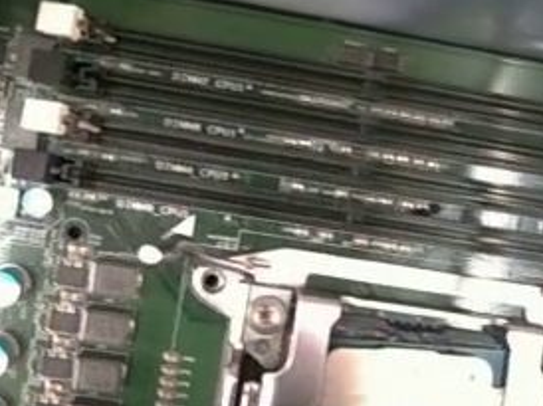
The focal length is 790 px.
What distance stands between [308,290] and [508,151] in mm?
57

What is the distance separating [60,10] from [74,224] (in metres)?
0.05

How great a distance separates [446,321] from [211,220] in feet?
0.19

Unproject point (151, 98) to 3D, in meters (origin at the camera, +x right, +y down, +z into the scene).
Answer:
(-0.027, -0.023, 0.174)

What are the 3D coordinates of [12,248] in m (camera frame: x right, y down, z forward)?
(-0.057, 0.010, 0.173)

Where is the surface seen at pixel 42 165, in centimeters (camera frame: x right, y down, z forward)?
(-4.6, -0.8, 15.5)

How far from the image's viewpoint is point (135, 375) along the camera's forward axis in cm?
17.7

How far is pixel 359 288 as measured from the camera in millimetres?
181

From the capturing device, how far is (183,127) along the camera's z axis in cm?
17.6

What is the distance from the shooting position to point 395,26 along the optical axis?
0.594 ft

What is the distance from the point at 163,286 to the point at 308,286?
3.2 cm

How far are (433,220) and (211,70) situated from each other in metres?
0.06

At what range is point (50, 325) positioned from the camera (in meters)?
0.17

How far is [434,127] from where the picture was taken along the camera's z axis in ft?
0.60

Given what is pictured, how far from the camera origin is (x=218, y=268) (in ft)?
0.58

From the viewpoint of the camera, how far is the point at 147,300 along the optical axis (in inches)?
6.96

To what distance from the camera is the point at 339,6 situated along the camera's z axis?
7.00 inches
